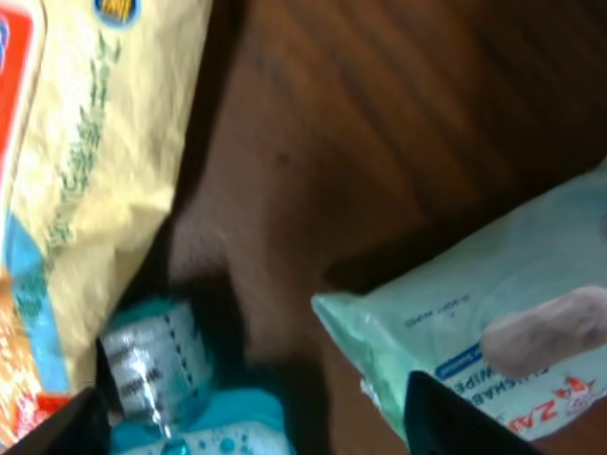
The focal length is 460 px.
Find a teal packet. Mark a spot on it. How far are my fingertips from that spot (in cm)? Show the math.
Where the fingertips would meet: pixel (242, 419), depth: about 9.5 cm
Teal packet: pixel (540, 317), depth: about 14.2 cm
Ahead = object depth - fingertip depth = 14.2 - 9.5 = 4.7 cm
Right of the fingertips: about 9.3 cm
Down from the fingertips: about -1.4 cm
Distance = sqrt(ahead^2 + right^2 + down^2) = sqrt(4.7^2 + 9.3^2 + (-1.4)^2) = 10.5 cm
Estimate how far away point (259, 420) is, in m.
0.15
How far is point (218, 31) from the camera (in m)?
0.16
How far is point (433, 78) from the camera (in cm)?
16.1
